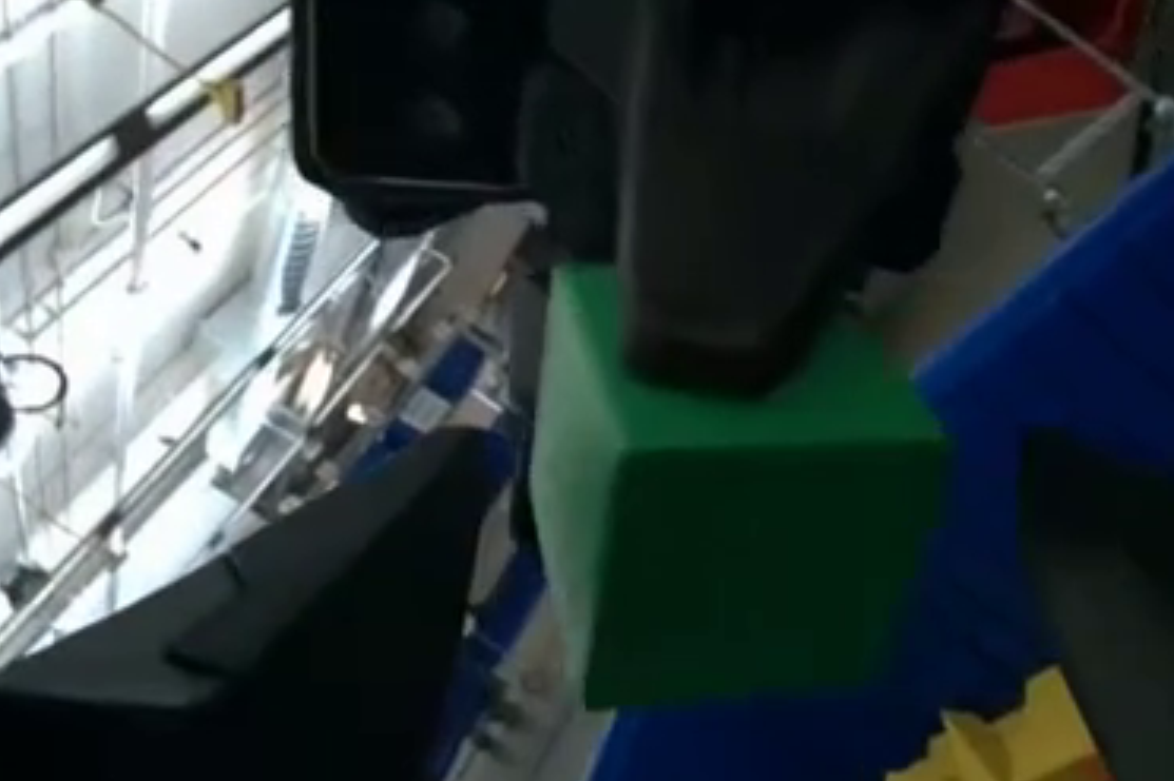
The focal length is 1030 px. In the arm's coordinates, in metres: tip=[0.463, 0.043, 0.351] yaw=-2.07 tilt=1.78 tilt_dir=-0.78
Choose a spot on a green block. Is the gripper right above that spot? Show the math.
Green block: at (735, 513)
Where the gripper would land: (763, 475)
Error right in the picture ≈ -0.003 m
Error up in the picture ≈ -0.015 m
Picture right, in the arm's axes = (cos(yaw), sin(yaw)) = (cos(-2.07), sin(-2.07)) = (-0.479, -0.878)
Picture up, in the arm's axes = (-sin(yaw), cos(yaw)) = (0.878, -0.479)
Move = error right * picture right + error up * picture up = -0.003 * (-0.479, -0.878) + (-0.015) * (0.878, -0.479) = (-0.012, 0.010) m
New position = tip + move = (0.463, 0.043) + (-0.012, 0.010) = (0.451, 0.053) m
Distance to move = sqrt((-0.012)^2 + 0.010^2) = 0.016 m
Lined up (within 0.02 m)? 0.016 < 0.02, so yes
